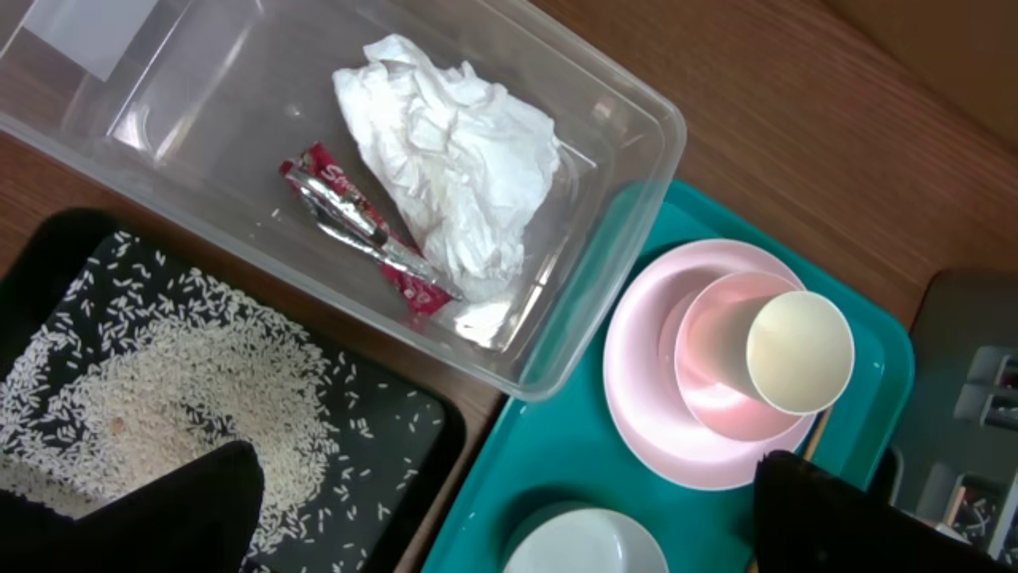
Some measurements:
xyz of the red wrapper relative to the camera, in cm, axes x right, y down, z forward.
(-5.7, 0.5, 34.3)
in camera coordinates (x right, y down, z forward), what is the position of the cup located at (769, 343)? use cm.
(16.2, 3.4, 32.5)
